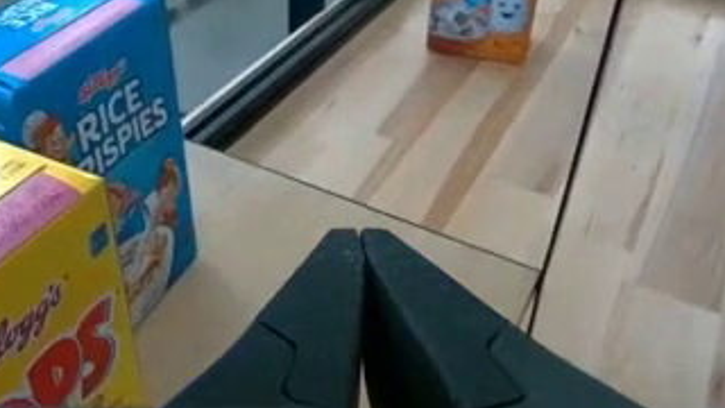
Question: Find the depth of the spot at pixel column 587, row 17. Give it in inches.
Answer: 23.6

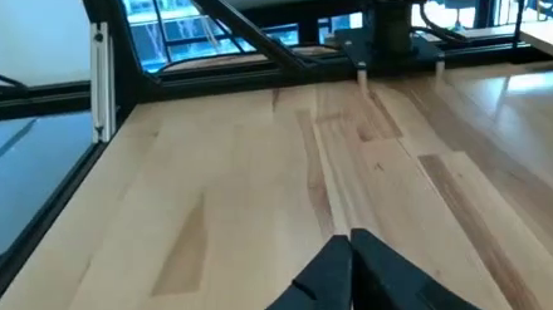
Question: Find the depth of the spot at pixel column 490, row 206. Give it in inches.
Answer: 11.5

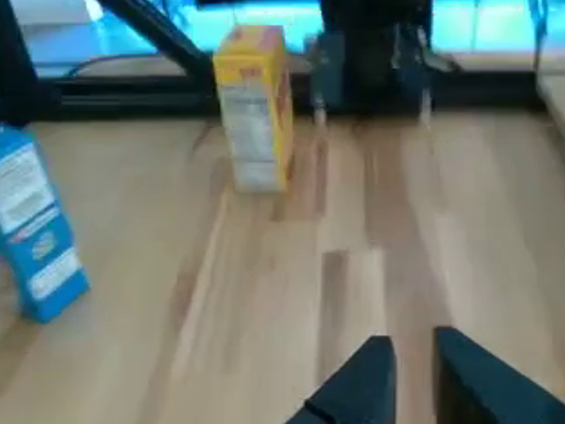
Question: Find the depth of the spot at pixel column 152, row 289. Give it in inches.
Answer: 16.7

